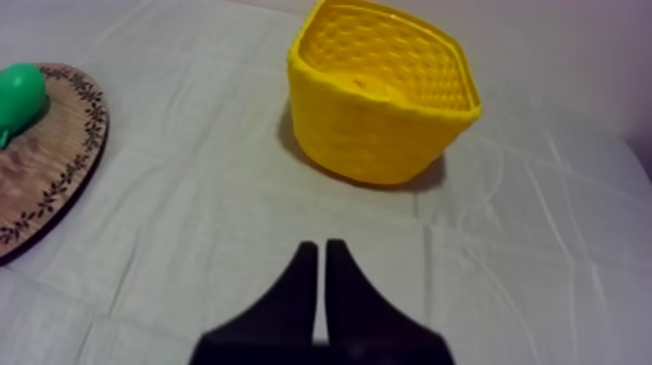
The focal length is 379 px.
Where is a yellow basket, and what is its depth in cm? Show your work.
Location: (379, 136)
Edges: (288, 51), (457, 136)
Size in the image = √((457 - 288)² + (136 - 51)²) = 189 px
Physical size ≈ 15.9 cm
Distance = focal length · physical size / size in the image = 379 · 15.9 / 189 = 31.9 cm
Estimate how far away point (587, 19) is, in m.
0.525
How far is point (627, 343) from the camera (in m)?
0.303
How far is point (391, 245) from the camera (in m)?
0.324
